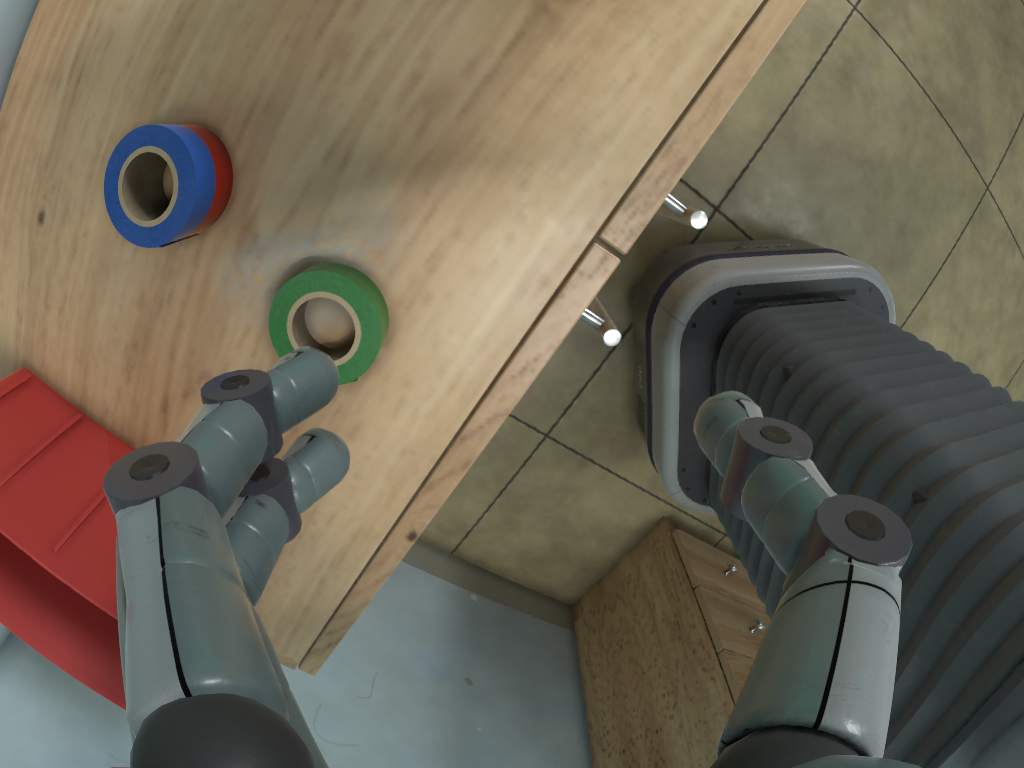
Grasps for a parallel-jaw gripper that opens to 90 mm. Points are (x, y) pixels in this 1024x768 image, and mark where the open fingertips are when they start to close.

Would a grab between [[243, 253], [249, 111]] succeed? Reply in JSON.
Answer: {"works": false, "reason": "slips"}

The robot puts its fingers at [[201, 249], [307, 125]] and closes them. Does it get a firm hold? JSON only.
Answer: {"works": false, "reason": "slips"}

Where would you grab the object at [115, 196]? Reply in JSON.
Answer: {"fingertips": [[176, 105], [185, 257]]}

